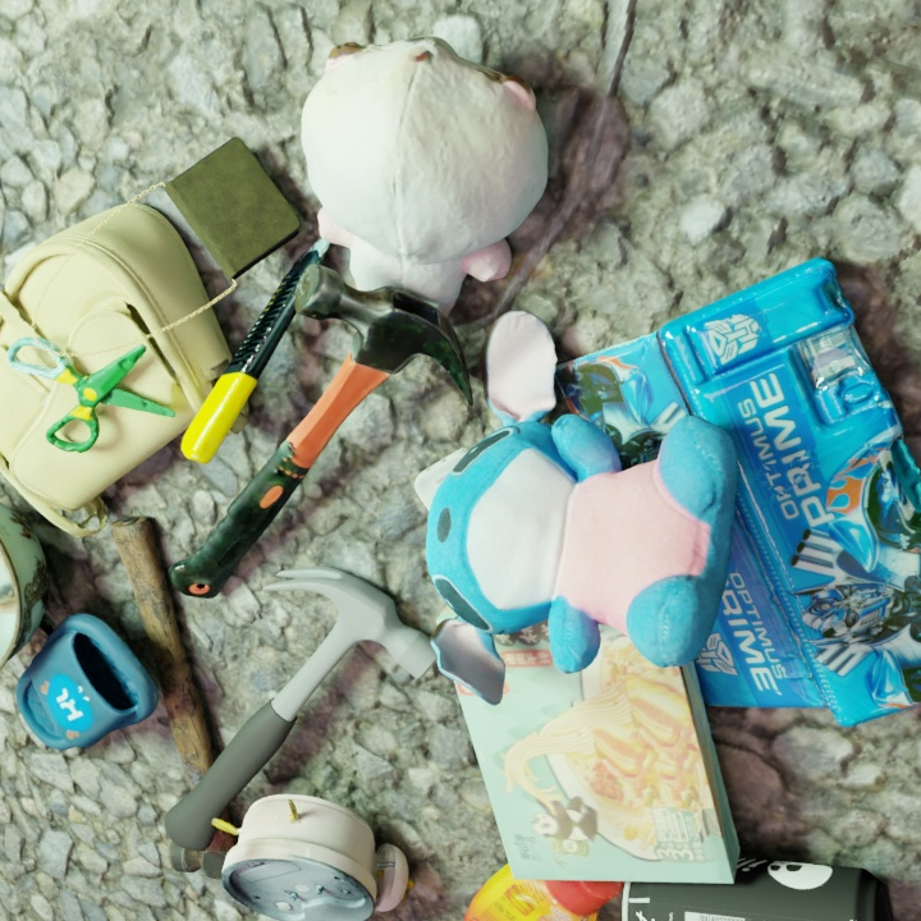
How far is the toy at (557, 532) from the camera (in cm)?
65.0
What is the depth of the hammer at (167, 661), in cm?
95.9
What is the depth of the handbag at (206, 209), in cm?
74.5
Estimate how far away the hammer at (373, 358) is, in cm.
78.8
